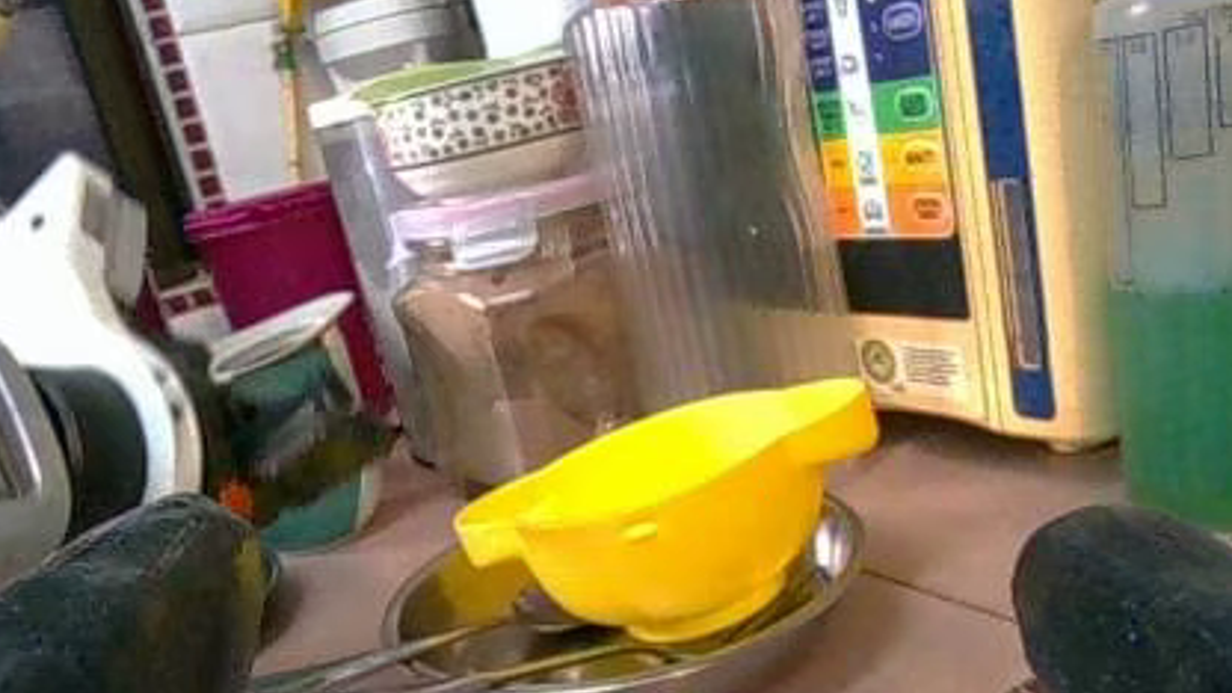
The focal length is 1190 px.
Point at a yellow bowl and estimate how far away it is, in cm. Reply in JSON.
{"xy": [664, 534], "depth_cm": 35.1}
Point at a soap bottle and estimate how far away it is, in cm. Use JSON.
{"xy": [1209, 48], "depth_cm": 33.1}
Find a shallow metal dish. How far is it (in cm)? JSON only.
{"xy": [644, 691], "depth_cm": 33.2}
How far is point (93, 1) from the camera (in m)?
0.883
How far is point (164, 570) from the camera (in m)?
0.082
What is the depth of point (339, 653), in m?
0.455
